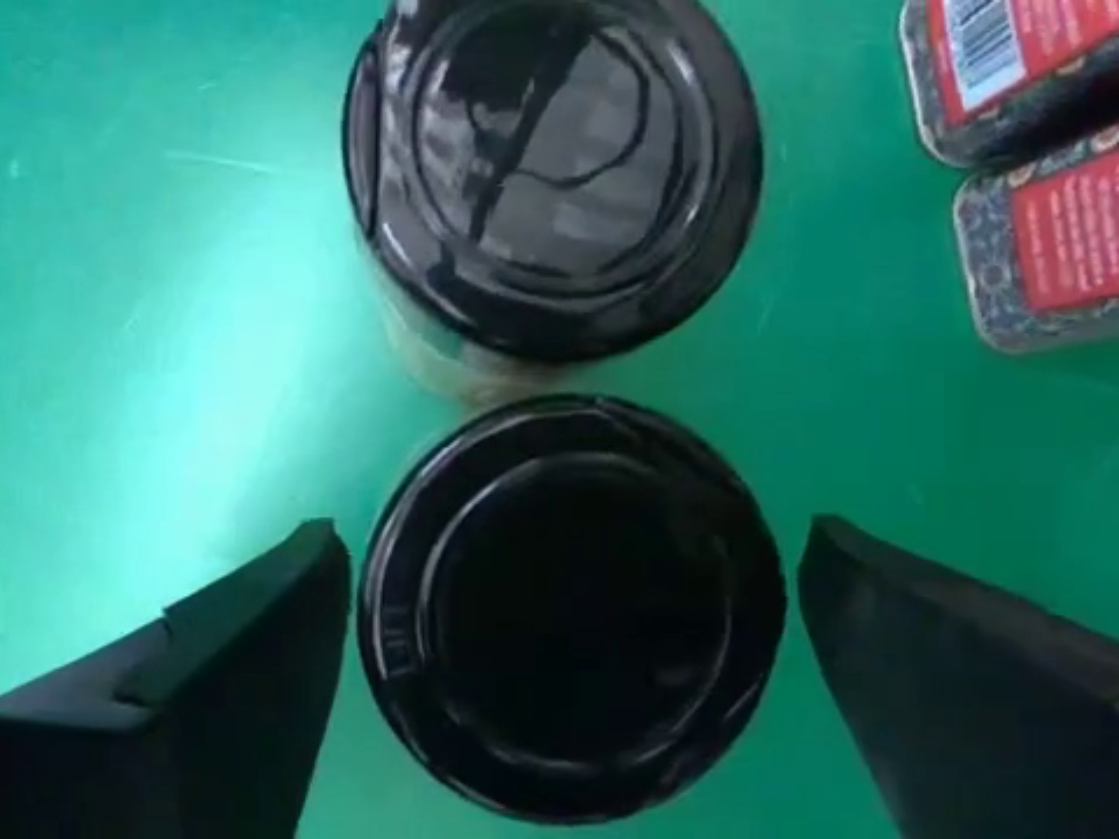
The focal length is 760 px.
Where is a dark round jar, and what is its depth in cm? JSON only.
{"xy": [572, 600], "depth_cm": 7.5}
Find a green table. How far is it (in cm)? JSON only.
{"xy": [8, 350], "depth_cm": 16.8}
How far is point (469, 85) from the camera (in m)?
0.074
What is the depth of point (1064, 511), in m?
0.198
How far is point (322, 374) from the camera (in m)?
0.176
